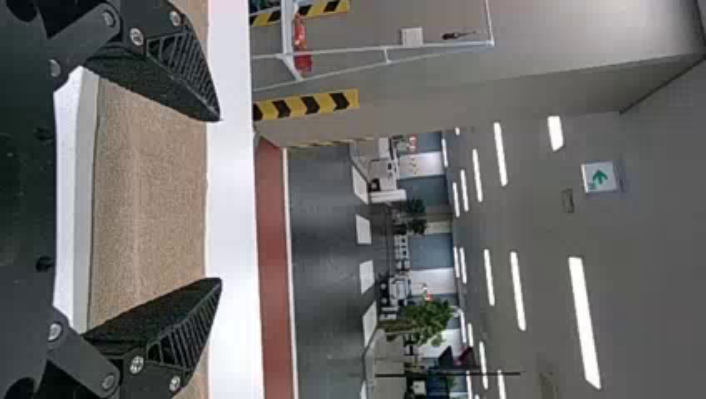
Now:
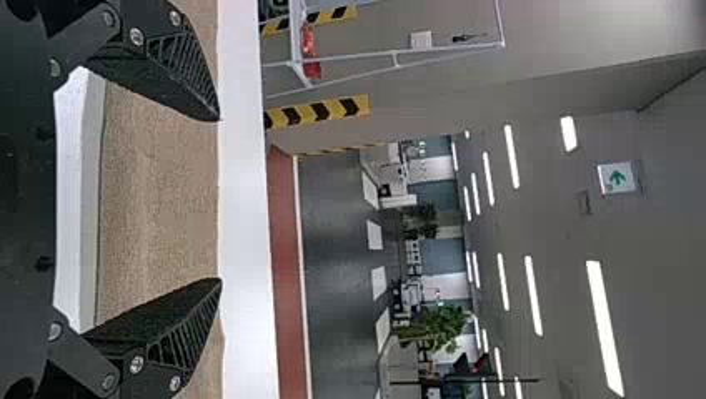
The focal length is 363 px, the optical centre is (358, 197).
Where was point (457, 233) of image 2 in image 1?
[445, 229]
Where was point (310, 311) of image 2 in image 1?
[297, 303]
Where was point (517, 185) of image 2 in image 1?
[504, 182]
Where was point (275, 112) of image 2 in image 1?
[265, 104]
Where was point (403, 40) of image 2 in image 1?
[394, 36]
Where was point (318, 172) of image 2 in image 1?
[308, 165]
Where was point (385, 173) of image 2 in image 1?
[375, 168]
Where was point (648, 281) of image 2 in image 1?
[626, 278]
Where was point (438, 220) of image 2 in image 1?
[427, 215]
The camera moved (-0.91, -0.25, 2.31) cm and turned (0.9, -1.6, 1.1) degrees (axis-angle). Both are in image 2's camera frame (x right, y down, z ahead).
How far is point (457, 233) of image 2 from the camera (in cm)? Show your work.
Match in image 1: (445, 229)
Lens distortion: small
Corrected for the turn = (445, 229) rotated by (-0.9, 1.6, -1.1) degrees = (457, 233)
Disparity in x = 457 - 457 = 0 px, too small to triangulate
Depth ≈ 994.0 cm
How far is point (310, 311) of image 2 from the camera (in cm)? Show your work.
Match in image 1: (297, 303)
Lens distortion: small
Corrected for the turn = (297, 303) rotated by (-0.9, 1.6, -1.1) degrees = (309, 310)
Disparity in x = 309 - 310 = -1 px, too small to triangulate
Depth ≈ 331.1 cm
